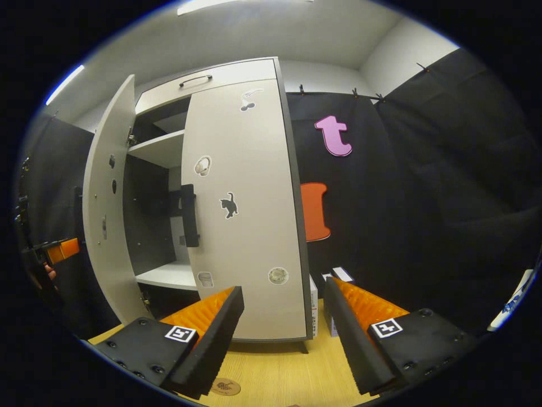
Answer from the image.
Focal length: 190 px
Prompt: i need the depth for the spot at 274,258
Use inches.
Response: roughly 14 inches

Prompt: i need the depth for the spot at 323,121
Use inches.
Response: roughly 34 inches

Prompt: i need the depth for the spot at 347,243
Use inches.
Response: roughly 33 inches

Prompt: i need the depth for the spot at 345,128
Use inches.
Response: roughly 34 inches

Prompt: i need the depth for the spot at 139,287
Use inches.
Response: roughly 16 inches

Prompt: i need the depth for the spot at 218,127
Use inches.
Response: roughly 15 inches

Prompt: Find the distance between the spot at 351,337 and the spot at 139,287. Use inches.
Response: roughly 25 inches

